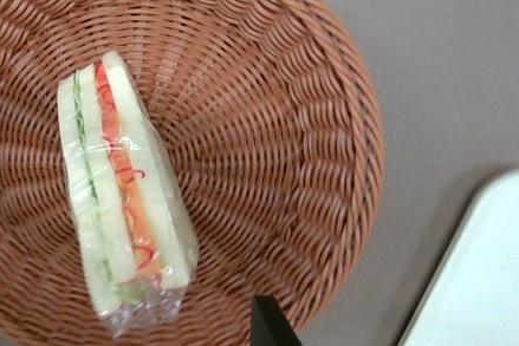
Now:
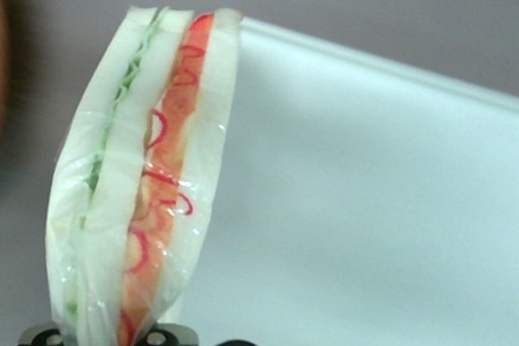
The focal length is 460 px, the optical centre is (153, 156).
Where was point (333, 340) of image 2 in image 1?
out of view
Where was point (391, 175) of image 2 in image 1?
out of view
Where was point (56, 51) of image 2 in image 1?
hidden
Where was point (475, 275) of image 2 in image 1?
out of view
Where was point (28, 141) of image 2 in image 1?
hidden
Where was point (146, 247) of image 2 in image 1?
moved
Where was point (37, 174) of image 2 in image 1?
hidden
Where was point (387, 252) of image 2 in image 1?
out of view
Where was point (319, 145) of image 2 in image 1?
out of view
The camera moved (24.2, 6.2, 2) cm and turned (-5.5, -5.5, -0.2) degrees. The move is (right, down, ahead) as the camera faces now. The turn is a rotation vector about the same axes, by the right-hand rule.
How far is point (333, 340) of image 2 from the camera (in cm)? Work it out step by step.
Same point in image 1: out of view, so can't triangulate
Depth ≈ 32.7 cm
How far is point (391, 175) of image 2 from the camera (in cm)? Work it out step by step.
Same point in image 1: out of view, so can't triangulate
Depth ≈ 28.1 cm
